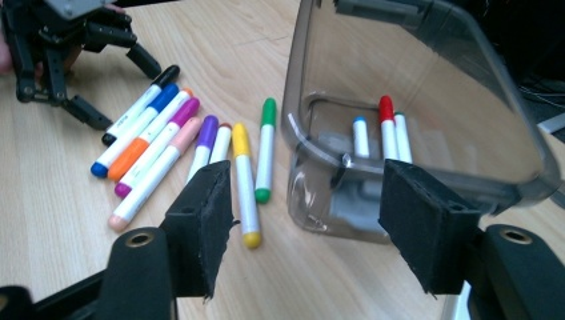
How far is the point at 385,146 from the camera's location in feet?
1.035

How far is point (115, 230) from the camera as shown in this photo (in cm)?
23.6

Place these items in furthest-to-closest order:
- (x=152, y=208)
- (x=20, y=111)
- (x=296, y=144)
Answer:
(x=20, y=111) → (x=152, y=208) → (x=296, y=144)

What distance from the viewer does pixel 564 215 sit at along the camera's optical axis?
310 millimetres

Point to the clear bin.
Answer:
(427, 86)

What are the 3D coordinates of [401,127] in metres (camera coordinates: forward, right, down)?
(0.336, 0.139, -0.038)

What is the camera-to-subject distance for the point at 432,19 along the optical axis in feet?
0.980

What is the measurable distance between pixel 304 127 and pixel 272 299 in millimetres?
143

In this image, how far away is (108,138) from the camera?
0.929ft

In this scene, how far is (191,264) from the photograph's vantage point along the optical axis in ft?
0.232

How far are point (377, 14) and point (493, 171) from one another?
0.195m

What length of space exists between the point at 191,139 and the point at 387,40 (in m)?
0.242

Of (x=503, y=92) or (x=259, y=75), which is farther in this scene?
(x=259, y=75)

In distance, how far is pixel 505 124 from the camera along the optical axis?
0.211m

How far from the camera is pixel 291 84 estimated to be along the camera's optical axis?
0.184 m

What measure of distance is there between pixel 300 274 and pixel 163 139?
0.182m

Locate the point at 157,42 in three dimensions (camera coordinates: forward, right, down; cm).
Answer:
(40.8, -17.6, -16.7)

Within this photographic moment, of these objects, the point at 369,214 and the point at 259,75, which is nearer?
the point at 369,214
